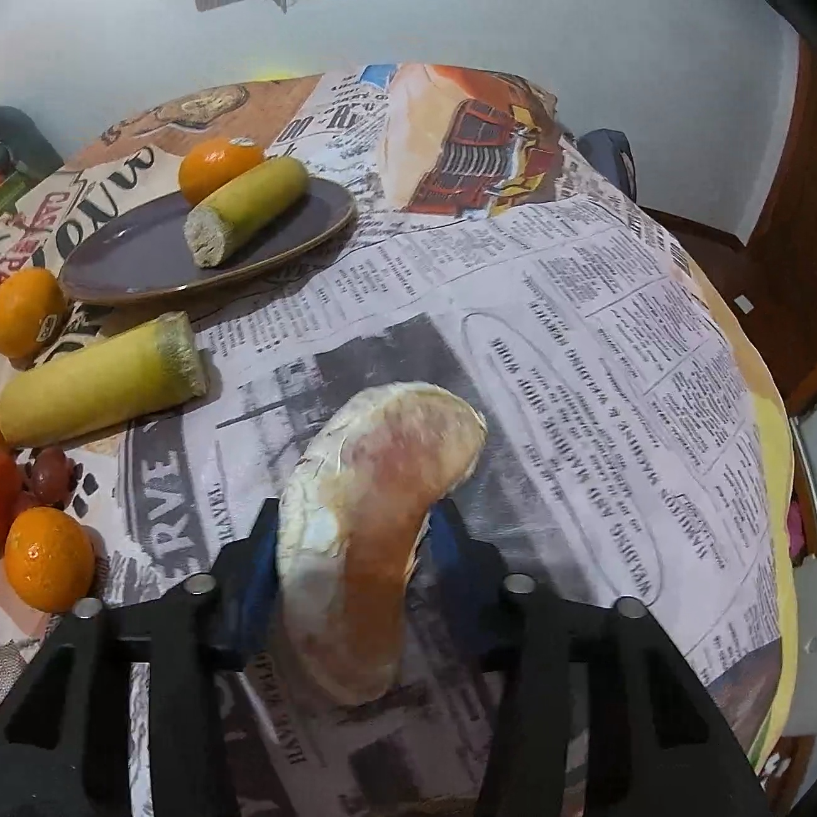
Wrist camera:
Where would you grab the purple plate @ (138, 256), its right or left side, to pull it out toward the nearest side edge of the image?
left
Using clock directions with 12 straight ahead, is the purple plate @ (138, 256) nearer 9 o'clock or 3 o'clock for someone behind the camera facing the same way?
9 o'clock
